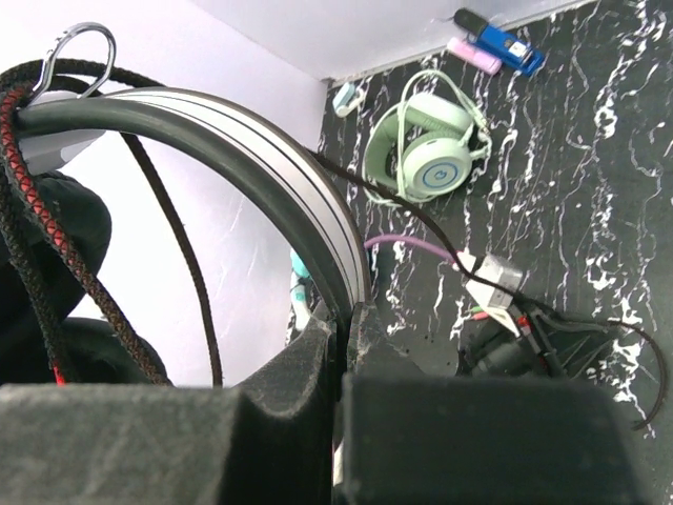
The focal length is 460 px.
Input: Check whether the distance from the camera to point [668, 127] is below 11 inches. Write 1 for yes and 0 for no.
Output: 0
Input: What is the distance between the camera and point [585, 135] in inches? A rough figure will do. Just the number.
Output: 22
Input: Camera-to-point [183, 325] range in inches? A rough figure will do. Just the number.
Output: 32
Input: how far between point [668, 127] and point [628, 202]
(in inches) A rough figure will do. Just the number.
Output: 4
